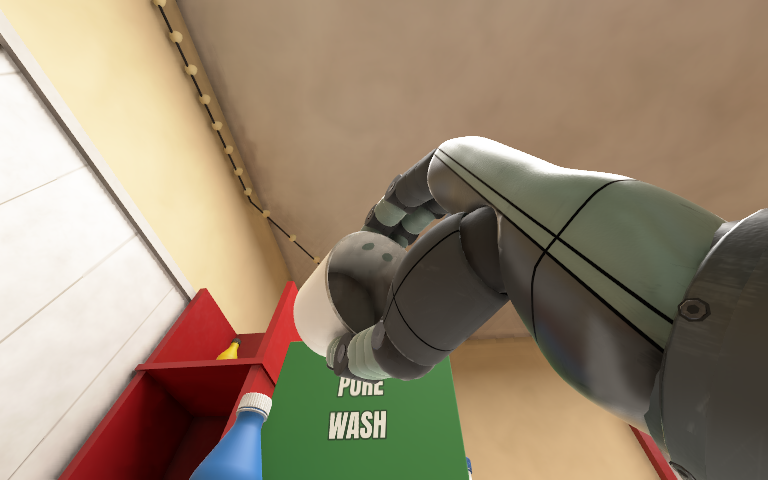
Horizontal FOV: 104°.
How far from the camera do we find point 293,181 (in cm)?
195.9

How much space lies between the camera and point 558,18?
56.26 inches

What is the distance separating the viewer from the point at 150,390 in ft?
3.382

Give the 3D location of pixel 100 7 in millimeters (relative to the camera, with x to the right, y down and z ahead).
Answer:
(-1006, -825, 1062)

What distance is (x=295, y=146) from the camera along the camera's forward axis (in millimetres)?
1824

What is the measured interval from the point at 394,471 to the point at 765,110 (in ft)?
8.602

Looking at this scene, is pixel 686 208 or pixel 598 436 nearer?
pixel 686 208

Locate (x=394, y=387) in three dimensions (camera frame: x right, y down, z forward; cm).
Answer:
(1.5, 21.4, 43.4)

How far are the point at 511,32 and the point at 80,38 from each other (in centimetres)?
172.9

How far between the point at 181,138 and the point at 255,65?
555 mm

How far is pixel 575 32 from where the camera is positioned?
1.458 meters

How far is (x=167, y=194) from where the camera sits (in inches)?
50.38

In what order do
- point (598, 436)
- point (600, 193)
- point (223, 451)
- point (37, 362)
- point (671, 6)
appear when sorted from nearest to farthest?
point (600, 193), point (223, 451), point (37, 362), point (671, 6), point (598, 436)

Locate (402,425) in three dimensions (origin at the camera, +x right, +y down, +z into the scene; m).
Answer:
(0.024, 0.242, 0.391)

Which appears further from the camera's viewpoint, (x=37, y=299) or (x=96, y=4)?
(x=96, y=4)

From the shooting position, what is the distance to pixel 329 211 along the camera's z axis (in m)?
2.082

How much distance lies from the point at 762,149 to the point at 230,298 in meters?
3.175

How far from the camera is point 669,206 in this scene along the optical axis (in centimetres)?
6.2

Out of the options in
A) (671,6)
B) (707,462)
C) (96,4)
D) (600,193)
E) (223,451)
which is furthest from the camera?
(671,6)

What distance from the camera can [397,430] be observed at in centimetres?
38.7

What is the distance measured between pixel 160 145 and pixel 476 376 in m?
2.670

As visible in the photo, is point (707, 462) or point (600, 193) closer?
point (707, 462)

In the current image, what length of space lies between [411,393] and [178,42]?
1772 mm
